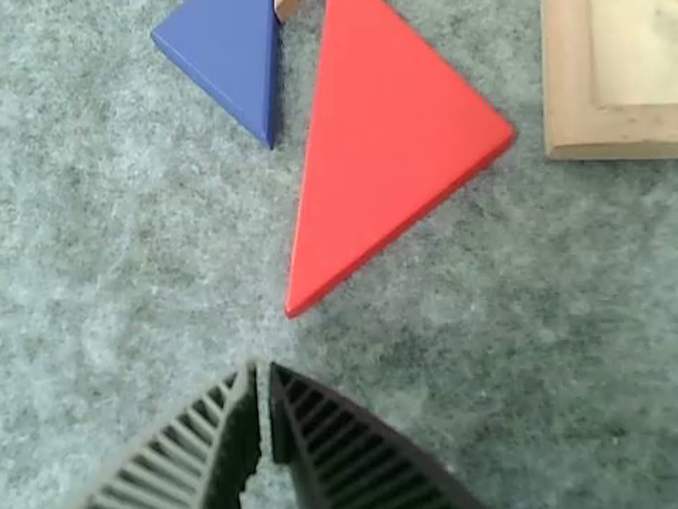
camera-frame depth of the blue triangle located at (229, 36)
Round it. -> Approx. 7 in.
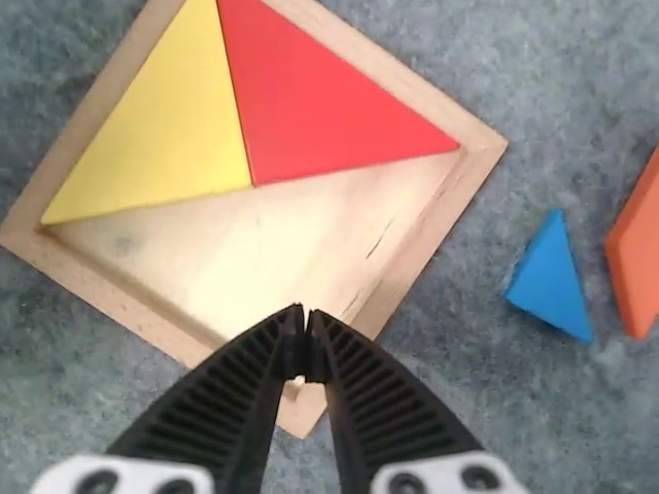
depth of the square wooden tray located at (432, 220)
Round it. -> Approx. 6 in.
